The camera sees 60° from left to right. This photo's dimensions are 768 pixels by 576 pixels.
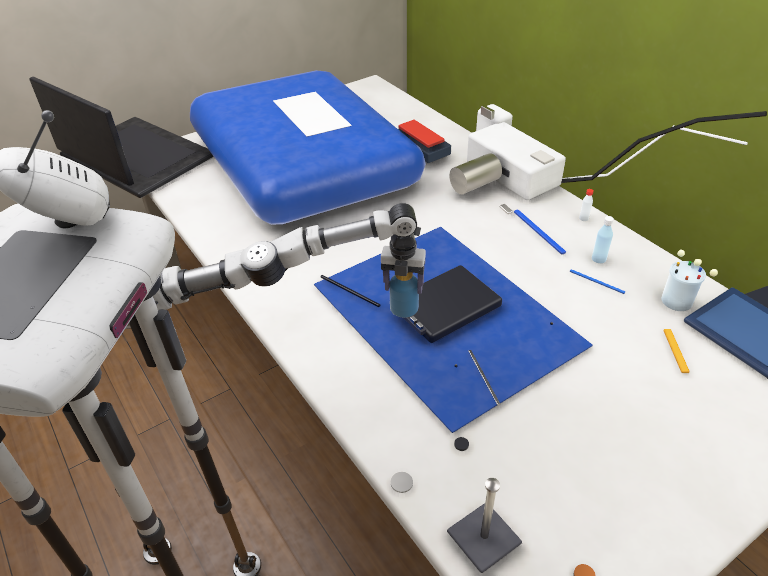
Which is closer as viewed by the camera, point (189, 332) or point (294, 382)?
point (294, 382)

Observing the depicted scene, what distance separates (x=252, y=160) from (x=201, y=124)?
470mm

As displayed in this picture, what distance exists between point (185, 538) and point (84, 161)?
1.644 metres

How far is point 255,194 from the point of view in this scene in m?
2.394

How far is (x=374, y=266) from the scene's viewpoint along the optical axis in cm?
234.1

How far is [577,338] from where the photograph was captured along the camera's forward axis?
2060 millimetres

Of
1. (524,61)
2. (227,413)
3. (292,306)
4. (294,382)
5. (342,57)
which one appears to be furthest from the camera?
(342,57)

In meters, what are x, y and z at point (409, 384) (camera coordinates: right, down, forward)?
(0.075, 0.284, 1.939)

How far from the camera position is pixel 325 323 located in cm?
215.0

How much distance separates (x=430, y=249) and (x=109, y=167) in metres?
1.407

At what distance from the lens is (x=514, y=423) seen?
1841 millimetres

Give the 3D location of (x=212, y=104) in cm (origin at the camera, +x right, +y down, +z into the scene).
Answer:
(-73.8, -78.9, 283.7)

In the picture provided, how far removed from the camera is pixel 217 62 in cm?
363.9

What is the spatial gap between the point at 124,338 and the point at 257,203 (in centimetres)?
121.4

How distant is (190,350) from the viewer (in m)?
3.083

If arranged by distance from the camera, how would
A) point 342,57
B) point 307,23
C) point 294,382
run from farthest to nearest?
point 342,57 → point 307,23 → point 294,382

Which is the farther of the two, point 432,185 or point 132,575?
point 432,185

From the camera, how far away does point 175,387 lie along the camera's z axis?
1600 mm

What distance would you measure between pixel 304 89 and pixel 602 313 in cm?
165.3

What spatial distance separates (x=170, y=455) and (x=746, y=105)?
8.785ft

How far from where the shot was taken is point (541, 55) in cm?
338.0

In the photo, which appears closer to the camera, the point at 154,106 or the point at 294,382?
the point at 294,382

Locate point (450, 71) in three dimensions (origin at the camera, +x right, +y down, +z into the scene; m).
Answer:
(0.408, -1.328, 4.048)
